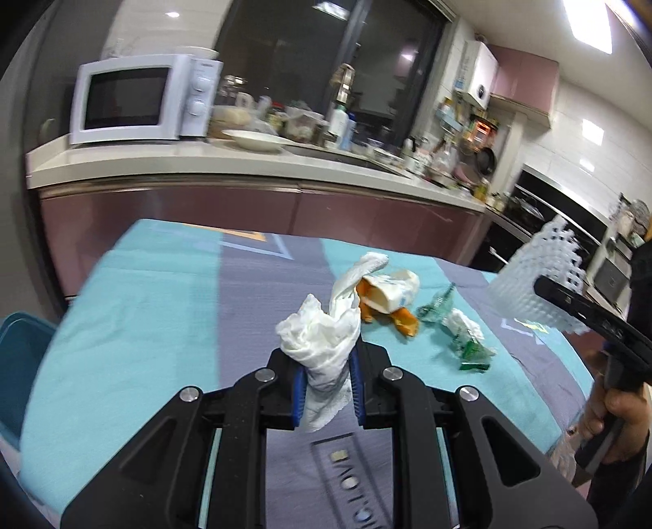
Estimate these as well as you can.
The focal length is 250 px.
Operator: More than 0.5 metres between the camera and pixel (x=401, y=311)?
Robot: No.
